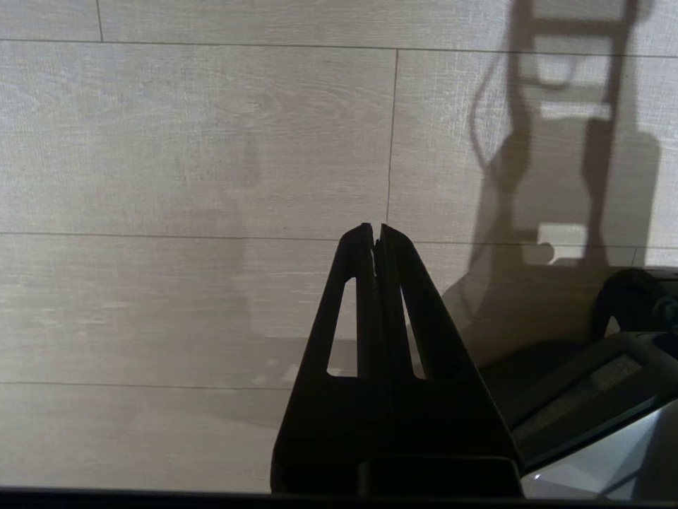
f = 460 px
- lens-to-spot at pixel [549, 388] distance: 14 in
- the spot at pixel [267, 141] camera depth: 19 in
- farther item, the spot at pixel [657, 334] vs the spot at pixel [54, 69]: The spot at pixel [54, 69]
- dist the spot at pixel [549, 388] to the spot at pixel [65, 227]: 20 in
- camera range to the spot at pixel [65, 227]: 20 in
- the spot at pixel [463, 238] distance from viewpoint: 20 in
